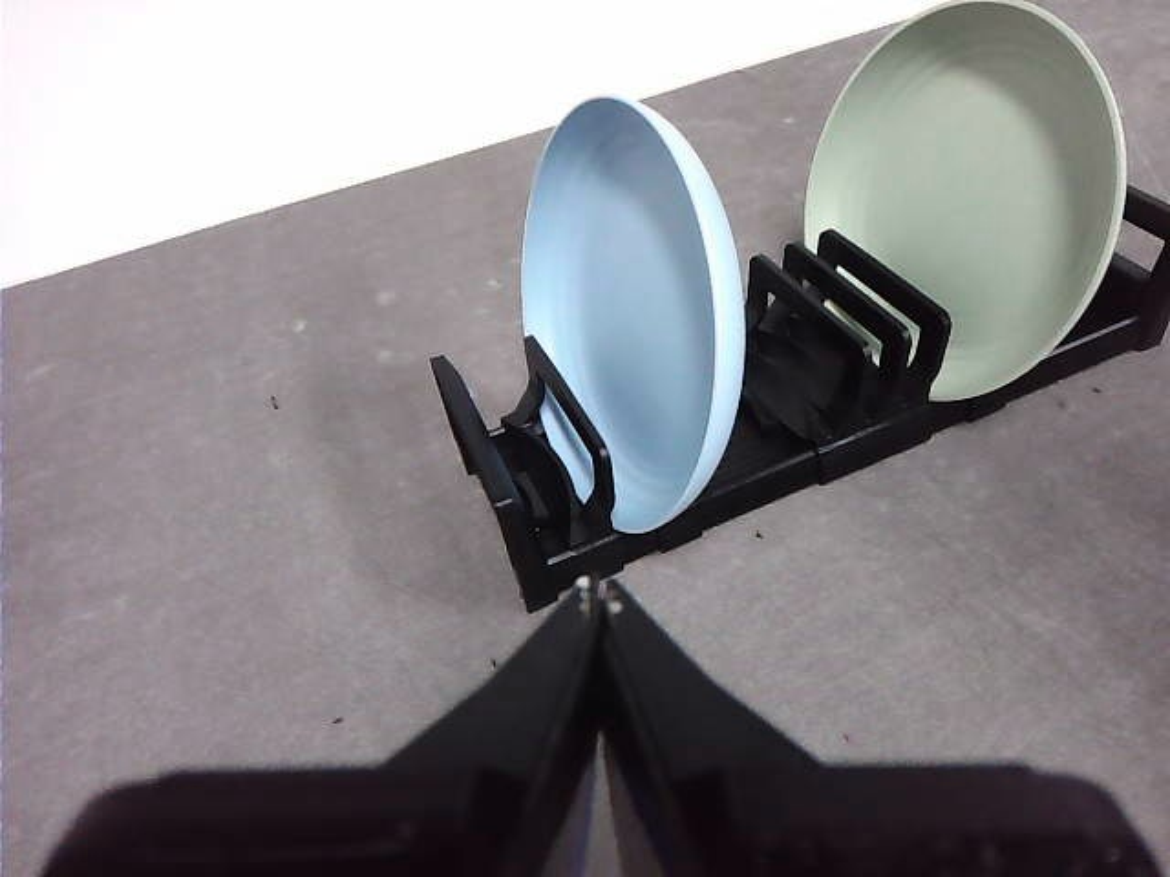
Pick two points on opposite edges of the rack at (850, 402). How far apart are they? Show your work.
True size ≈ 13.1 cm
Edges: (783, 256), (871, 463)
Size in pixels = sqrt((871 - 783)^2 + (463 - 256)^2) = 225 px
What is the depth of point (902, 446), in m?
0.445
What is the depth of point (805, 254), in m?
0.463
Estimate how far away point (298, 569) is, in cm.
44.4
